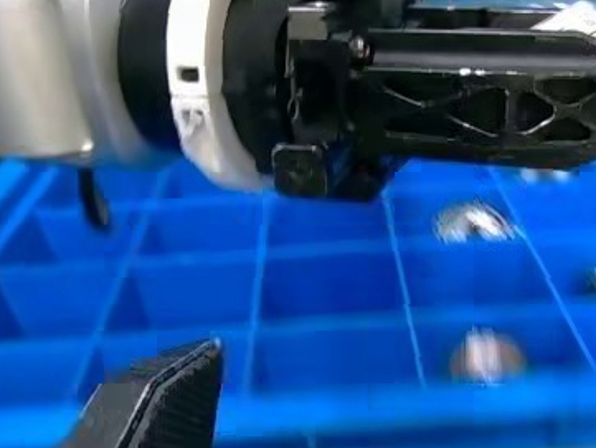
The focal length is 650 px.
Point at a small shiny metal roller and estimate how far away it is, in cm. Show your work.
Pixel: (464, 222)
Edges: (436, 222), (507, 219)
Span in the image = sqrt((507 - 436)^2 + (222 - 219)^2) = 71 px
Physical span ≈ 3.1 cm
Depth = focal length * physical span / span in the image = 650 * 3.1 / 71 = 28.4 cm
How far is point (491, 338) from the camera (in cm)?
22.2
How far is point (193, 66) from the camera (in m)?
0.142
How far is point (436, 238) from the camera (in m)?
0.265
